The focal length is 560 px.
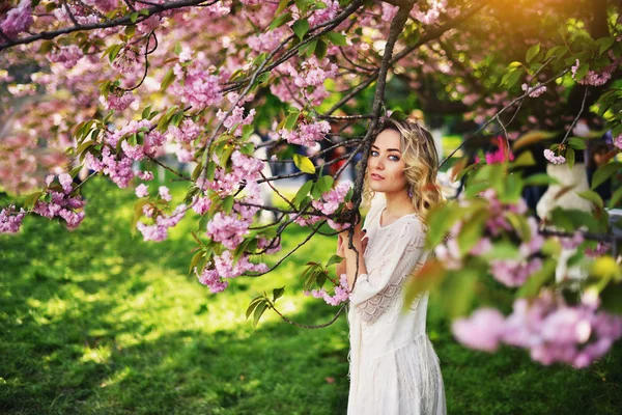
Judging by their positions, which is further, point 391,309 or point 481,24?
point 481,24

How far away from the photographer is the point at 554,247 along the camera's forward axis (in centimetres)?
101

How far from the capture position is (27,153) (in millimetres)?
8328

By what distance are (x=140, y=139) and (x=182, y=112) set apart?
0.62 ft

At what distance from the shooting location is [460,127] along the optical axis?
23.5 ft

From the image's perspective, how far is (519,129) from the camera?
17.7 ft

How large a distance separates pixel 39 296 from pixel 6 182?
3785 mm

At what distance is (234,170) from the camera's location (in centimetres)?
180

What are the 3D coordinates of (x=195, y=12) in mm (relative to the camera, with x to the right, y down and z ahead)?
(-699, -1176, 3408)

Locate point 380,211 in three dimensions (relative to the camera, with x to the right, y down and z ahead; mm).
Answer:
(305, 16, 2455)

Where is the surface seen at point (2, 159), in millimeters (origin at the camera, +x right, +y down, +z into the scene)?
(-4391, -686, 8023)

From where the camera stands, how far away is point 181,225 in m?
8.28

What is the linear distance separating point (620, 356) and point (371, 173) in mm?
2845

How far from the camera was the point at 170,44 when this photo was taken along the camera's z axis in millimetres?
6441

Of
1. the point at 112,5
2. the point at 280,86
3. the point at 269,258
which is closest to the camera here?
the point at 112,5

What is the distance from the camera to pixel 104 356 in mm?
4020

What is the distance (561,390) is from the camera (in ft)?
11.6

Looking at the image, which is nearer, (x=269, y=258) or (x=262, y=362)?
(x=262, y=362)

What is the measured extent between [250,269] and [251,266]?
38 millimetres

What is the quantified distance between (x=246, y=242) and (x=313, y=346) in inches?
108

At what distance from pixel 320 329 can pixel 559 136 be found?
2.34 metres

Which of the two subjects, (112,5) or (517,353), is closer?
(112,5)

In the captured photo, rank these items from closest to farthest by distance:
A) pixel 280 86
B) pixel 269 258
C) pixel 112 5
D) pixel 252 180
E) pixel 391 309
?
pixel 252 180 → pixel 391 309 → pixel 112 5 → pixel 280 86 → pixel 269 258
